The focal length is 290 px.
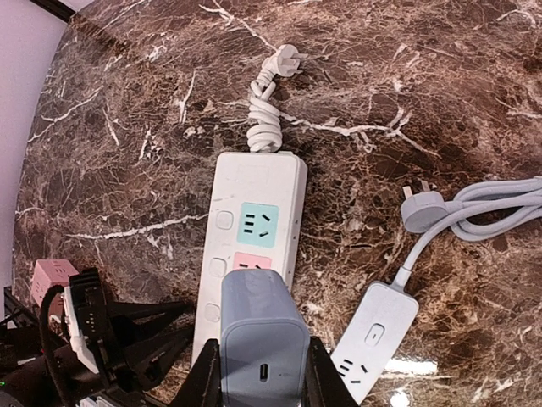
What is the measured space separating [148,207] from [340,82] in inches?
9.84

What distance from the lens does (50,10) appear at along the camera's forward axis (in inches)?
19.69

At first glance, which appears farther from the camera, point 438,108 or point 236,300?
point 438,108

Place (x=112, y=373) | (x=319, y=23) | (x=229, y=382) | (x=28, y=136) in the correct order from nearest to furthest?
1. (x=229, y=382)
2. (x=112, y=373)
3. (x=319, y=23)
4. (x=28, y=136)

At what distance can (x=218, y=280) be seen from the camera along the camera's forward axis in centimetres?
24.6

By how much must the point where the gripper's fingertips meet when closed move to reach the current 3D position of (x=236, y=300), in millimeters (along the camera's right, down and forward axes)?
(-9, -20, 0)

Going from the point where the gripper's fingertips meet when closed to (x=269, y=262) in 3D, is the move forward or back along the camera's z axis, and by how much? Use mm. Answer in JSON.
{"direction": "forward", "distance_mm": 138}

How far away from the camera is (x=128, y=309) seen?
0.789 feet

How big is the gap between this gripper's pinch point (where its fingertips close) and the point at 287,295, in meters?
0.022

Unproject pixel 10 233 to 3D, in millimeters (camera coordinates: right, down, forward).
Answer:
(-570, 66, 481)

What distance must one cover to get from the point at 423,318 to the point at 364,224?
0.098 metres

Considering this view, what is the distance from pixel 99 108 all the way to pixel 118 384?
1.266 ft

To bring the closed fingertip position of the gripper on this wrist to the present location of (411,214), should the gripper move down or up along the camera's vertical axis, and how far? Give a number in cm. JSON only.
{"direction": "up", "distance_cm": 4.4}

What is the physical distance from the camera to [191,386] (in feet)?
0.208

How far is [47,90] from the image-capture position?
493mm

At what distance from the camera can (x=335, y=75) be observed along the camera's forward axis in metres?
0.260

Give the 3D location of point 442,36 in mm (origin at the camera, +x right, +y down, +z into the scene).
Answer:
(182, -170, 223)

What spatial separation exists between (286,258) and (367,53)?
0.212 m

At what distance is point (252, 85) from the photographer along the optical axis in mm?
269

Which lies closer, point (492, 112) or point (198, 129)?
point (492, 112)

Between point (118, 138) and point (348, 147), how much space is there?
299 millimetres

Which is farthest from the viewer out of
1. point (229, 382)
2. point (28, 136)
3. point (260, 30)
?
point (28, 136)

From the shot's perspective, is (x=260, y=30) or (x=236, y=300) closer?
(x=236, y=300)

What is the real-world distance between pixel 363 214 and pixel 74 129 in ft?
1.519

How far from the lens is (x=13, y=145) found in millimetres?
502

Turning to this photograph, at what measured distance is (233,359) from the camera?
78 mm

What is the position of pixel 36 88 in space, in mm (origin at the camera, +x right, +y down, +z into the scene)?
(-568, -290, 535)
